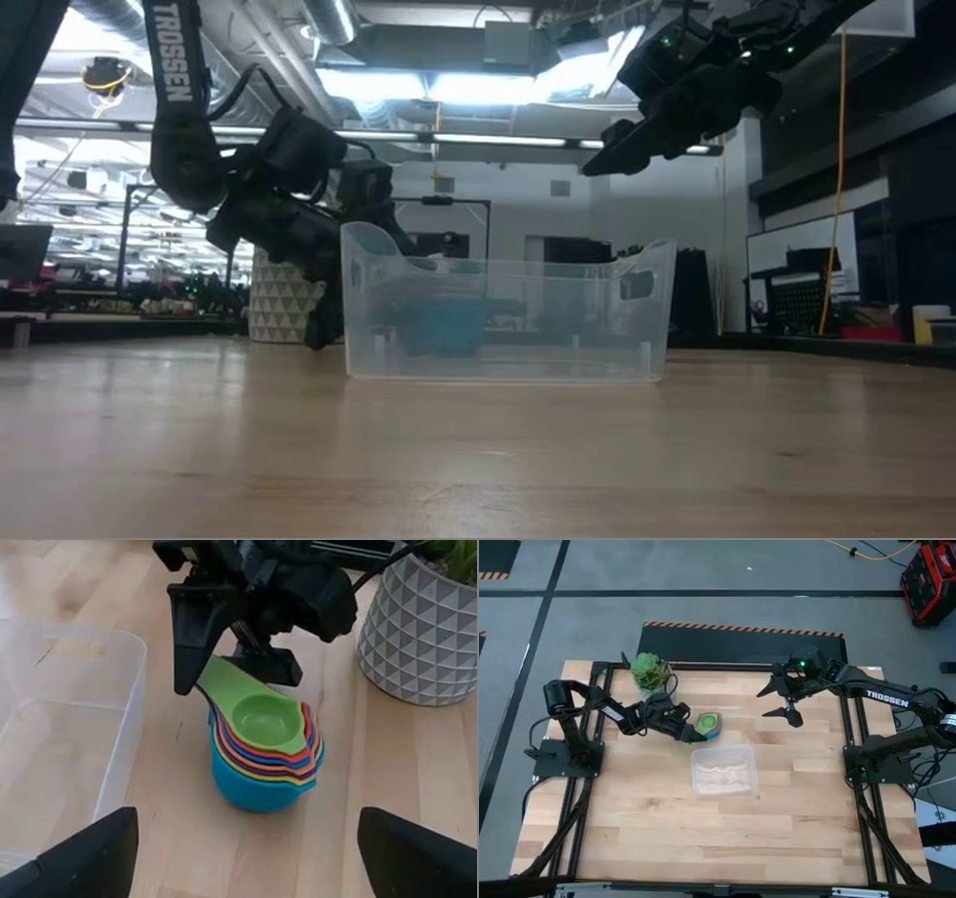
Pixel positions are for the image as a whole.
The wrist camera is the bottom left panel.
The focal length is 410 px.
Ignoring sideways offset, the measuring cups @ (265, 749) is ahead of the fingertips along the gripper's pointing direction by 18 cm.
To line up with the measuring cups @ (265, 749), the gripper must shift right.
